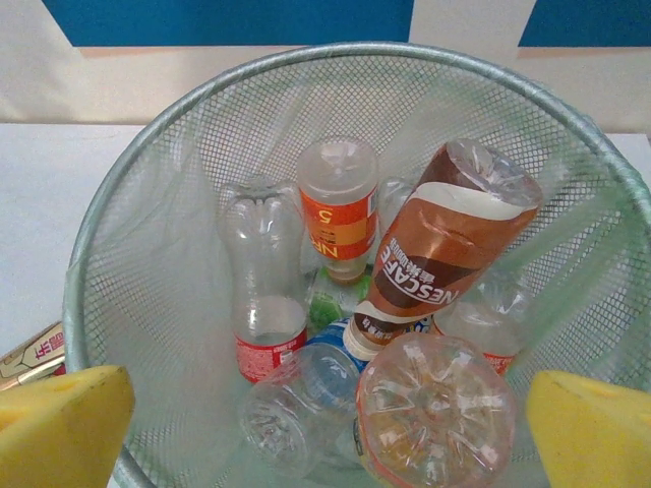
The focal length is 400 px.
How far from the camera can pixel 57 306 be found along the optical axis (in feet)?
1.547

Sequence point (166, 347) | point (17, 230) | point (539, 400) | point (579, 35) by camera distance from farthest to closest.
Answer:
point (17, 230), point (579, 35), point (166, 347), point (539, 400)

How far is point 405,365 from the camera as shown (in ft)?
0.538

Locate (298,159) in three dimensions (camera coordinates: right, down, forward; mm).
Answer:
(-18, -61, 286)

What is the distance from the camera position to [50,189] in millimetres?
556

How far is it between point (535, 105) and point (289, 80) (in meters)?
0.141

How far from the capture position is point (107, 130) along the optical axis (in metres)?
0.602

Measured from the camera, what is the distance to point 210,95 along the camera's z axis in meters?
0.229

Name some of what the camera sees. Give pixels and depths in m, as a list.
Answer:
- bin (153, 234): 0.220 m

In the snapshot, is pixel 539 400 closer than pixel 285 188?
Yes

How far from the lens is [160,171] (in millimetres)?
222

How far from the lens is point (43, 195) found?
1.810ft

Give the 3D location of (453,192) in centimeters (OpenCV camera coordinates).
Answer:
(6.2, -2.5, 19.1)

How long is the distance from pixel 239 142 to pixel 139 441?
0.178 meters

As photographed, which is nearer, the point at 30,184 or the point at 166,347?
the point at 166,347

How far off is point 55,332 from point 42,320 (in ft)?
0.330

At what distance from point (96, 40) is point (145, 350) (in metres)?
0.460

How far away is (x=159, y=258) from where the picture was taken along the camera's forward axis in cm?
22.4
